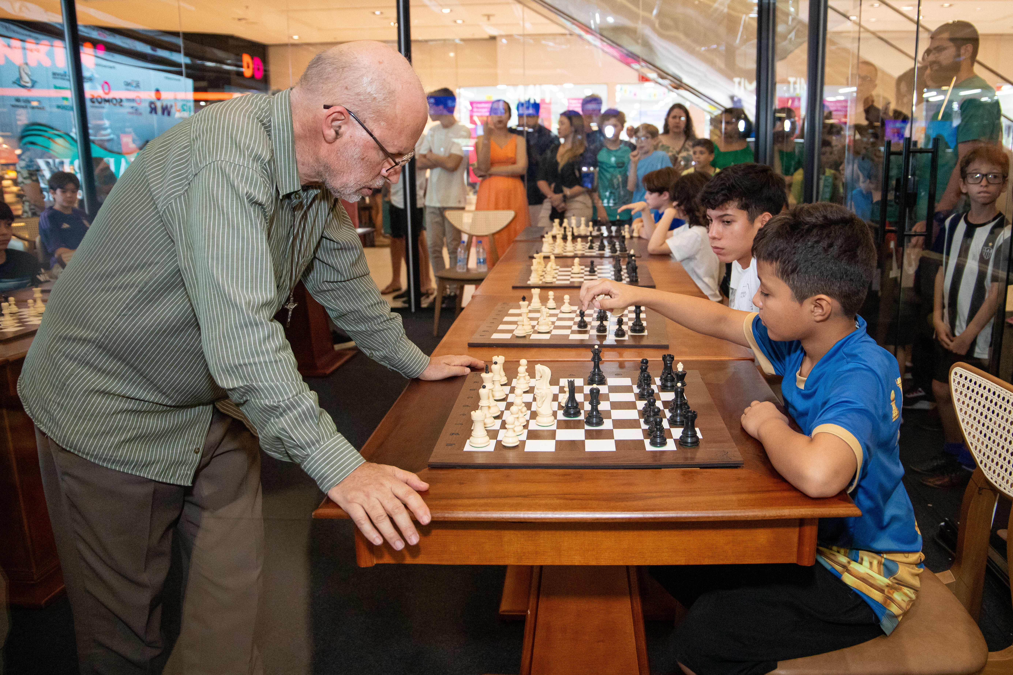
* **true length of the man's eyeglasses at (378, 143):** 16cm
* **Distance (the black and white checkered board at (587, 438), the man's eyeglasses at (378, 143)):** 60cm
